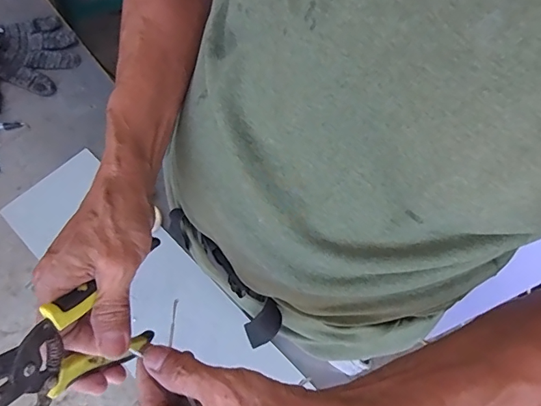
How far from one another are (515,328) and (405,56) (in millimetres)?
216

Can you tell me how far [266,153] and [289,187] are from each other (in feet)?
0.088

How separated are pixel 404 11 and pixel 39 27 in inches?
26.07

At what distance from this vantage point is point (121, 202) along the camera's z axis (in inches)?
11.68

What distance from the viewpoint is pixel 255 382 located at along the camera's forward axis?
27.0cm

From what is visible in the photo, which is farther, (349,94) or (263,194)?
(263,194)

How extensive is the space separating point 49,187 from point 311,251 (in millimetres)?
425

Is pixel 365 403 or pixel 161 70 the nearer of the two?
pixel 365 403

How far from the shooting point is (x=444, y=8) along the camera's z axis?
0.176 meters

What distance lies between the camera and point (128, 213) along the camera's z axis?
297 millimetres

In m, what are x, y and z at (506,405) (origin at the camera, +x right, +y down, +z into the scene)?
(0.146, 0.126, 0.290)

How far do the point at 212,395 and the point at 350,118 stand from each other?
0.180 meters

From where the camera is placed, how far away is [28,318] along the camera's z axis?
0.507 m

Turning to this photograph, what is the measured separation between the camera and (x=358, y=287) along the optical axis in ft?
1.039

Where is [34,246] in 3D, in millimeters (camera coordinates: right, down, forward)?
(-298, 55, 547)

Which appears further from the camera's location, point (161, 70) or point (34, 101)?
point (34, 101)

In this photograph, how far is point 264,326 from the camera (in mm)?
381

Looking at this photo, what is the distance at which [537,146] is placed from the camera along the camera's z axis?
0.198 metres

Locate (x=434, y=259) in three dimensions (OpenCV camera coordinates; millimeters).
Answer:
(103, 36, 293)

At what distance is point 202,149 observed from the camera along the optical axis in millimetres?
336

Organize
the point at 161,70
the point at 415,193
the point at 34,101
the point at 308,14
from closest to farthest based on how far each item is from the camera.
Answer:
the point at 308,14
the point at 415,193
the point at 161,70
the point at 34,101

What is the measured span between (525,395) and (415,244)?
113 millimetres

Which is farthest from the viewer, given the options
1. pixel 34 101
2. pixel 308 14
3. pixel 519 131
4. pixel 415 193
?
pixel 34 101
